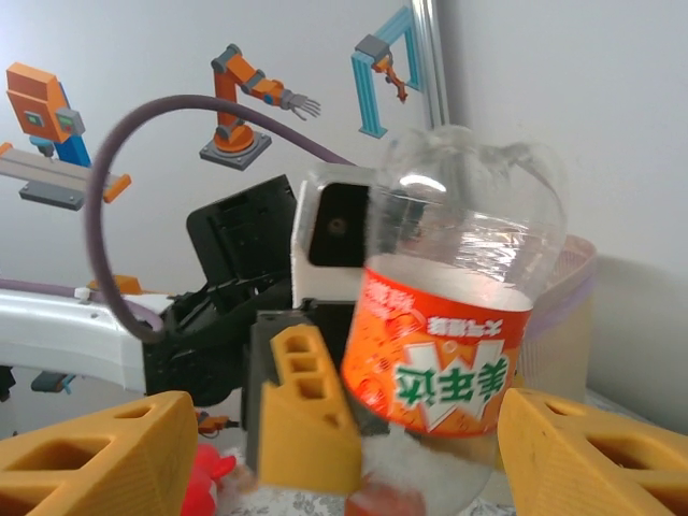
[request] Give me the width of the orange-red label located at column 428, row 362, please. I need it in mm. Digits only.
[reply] 53
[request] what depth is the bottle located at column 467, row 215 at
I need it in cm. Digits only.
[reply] 12.7
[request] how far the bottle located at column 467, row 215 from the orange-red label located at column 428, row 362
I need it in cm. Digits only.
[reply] 4.5
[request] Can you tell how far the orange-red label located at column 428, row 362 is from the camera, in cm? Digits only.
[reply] 12.5
